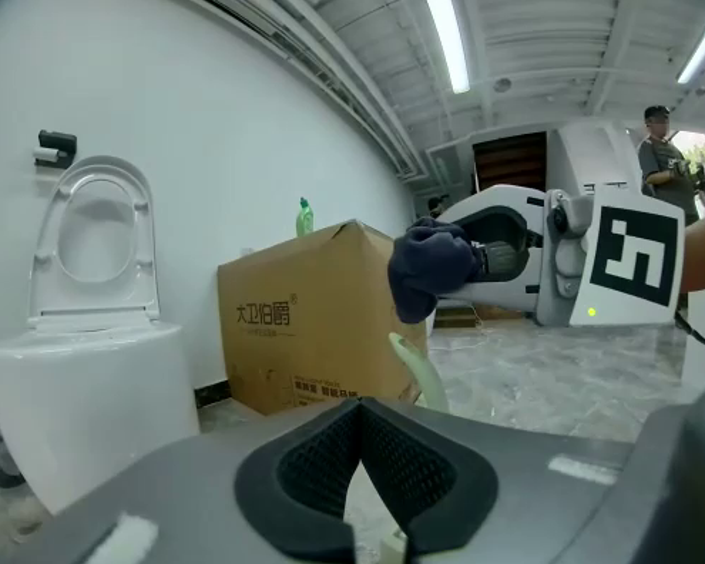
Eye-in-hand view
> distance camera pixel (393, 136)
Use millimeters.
I'd say 2491 mm.
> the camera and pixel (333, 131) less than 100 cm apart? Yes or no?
no
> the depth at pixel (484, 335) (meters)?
Its depth is about 1.682 m.
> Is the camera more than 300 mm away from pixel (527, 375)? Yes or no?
yes
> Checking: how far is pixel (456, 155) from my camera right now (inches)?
Approximately 118.6 in.
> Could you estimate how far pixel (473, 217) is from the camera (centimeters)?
I'd say 16.7 cm.
